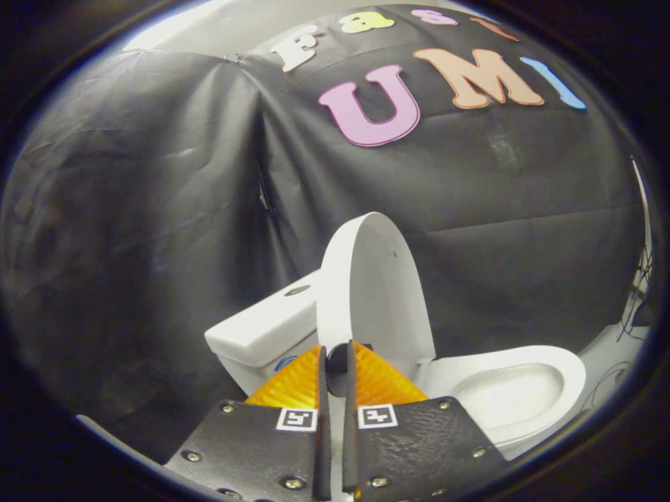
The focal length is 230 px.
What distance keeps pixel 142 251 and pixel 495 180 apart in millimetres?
946

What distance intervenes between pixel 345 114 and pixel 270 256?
612mm

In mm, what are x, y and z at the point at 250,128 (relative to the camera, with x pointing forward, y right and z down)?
(673, -304, -509)

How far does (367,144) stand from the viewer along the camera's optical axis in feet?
2.155

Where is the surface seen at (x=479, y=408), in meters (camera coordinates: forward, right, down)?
(0.286, 0.302, 0.372)

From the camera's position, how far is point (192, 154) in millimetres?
532

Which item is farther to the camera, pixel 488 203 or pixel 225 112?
pixel 225 112

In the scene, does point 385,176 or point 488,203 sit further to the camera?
point 385,176

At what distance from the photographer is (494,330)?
0.559 meters

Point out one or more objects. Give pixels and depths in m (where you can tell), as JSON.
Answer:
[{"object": "round flush button", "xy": [296, 290]}, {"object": "tank", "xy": [265, 328], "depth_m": 0.224}]

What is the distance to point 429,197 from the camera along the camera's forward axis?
60.4cm

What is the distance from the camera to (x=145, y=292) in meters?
0.406

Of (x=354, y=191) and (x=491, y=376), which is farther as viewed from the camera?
(x=354, y=191)

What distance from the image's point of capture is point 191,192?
524 mm

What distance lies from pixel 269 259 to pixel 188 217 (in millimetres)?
295

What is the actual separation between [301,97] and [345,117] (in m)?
0.253

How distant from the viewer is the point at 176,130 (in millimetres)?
493

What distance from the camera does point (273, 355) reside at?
0.207 metres
